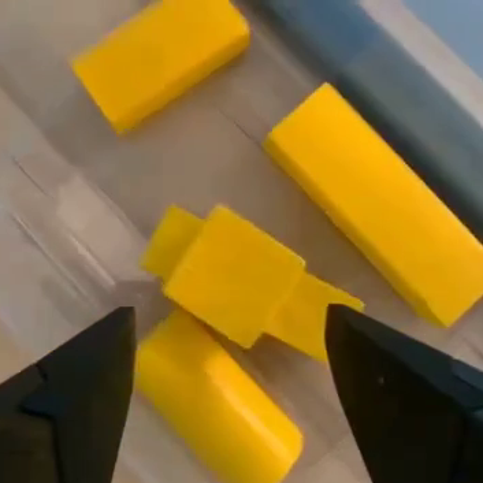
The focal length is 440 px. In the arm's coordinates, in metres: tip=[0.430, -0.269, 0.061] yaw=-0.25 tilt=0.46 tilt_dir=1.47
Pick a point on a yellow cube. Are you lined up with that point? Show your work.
Yellow cube: pixel (233, 275)
Spot straight below the gripper: (233, 316)
Gap right in the image ≈ 0.000 m
Gap up in the image ≈ 0.012 m
Image right, in the arm's axes = (cos(yaw), sin(yaw)) = (cos(-0.25), sin(-0.25)) = (0.969, -0.247)
Image up, in the arm's axes = (-sin(yaw), cos(yaw)) = (0.247, 0.969)
Move = gap right * image right + gap up * image up = 0.000 * (0.969, -0.247) + 0.012 * (0.247, 0.969) = (0.003, 0.012) m
Target = tip + move = (0.430, -0.269) + (0.003, 0.012) = (0.433, -0.257) m
Distance to move = sqrt(0.003^2 + 0.012^2) = 0.012 m
Lined up (within 0.02 m)? 0.012 < 0.02, so yes
